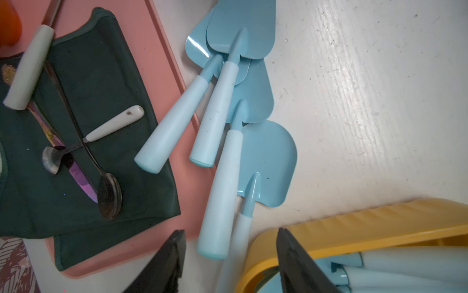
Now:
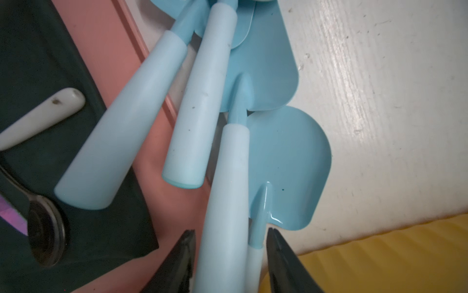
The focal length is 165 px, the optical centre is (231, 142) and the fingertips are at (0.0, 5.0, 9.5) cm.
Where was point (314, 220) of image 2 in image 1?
[287, 201]
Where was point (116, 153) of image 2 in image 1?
[166, 142]
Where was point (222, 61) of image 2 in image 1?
[228, 94]
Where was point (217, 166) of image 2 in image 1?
[221, 155]
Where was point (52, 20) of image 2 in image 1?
[131, 66]
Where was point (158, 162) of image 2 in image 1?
[185, 154]
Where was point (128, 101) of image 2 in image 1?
[174, 115]
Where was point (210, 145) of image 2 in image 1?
[219, 142]
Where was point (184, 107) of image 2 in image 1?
[204, 118]
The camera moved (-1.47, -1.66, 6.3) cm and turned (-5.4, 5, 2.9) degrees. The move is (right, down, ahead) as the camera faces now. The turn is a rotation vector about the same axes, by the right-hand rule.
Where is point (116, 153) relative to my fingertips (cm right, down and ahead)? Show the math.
Same point in image 1: (166, 142)
Lens distortion: small
Corrected for the turn = (166, 142) rotated by (5.4, -5, -2.9) degrees = (148, 130)
Disparity in x = 148 − 116 = 32 px
Pixels from centre = 148 − 231 = -83 px
Depth = (focal length × move right − pixels from centre × move ahead) / disparity = (165 × (-1.47) − (-83) × 6.3) / 32 = (-242.55 − (-522.9)) / 32 = 280.35 / 32 = 8.8 cm
Right of the camera = (x − centre x) × depth / focal length = (116 − 231) × 8.8 / 165 = -6.1 cm
Down from the camera = (y − centre y) × depth / focal length = (153 − 142) × 8.8 / 165 = 0.6 cm
Offset = (right, down, depth) − fingertips = (-6.1, 0.6, 8.8) − (0.0, 5.0, 9.5) = (-6.1, -4.4, -0.7) cm
Would closing now pinch that exact spot? no
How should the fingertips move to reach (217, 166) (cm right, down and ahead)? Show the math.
Same point in image 1: (221, 155)
Lens distortion: small
Corrected for the turn = (221, 155) rotated by (5.4, -5, -2.9) degrees = (207, 140)
Disparity in y = 140 − 166 = -26 px
Pixels from centre = 140 − 142 = -2 px
Depth = (focal length × move down − pixels from centre × move ahead) / disparity = (165 × (-1.66) − (-2) × 6.3) / (-26) = (-273.9 − (-12.6)) / (-26) = -261.3 / (-26) = 10.1 cm
Right of the camera ≈ -0.8 cm
Down from the camera ≈ 1.3 cm
Offset = (right, down, depth) − fingertips = (-0.8, 1.3, 10.1) − (0.0, 5.0, 9.5) = (-0.8, -3.7, 0.6) cm
Would closing now pinch that exact spot? no
